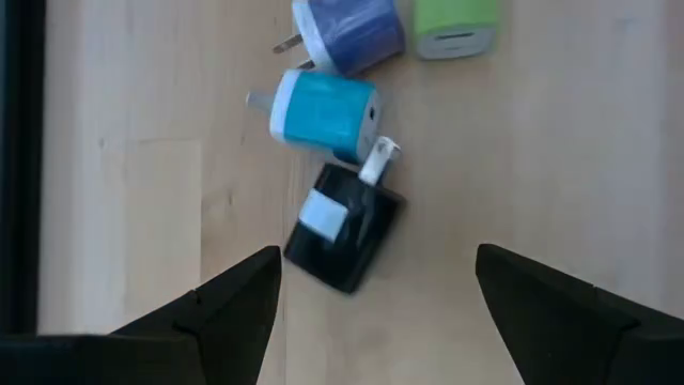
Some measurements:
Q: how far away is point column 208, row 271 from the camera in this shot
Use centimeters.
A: I'd estimate 16.8 centimeters.
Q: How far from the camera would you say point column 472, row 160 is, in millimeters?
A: Point column 472, row 160 sits about 135 millimeters away.
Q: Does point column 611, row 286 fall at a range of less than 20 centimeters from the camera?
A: yes
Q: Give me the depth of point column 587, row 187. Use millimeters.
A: Depth: 124 millimeters.
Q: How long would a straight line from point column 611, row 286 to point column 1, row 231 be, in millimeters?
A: About 292 millimeters, straight-line.
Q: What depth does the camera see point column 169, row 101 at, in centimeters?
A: The depth is 17.5 centimeters.
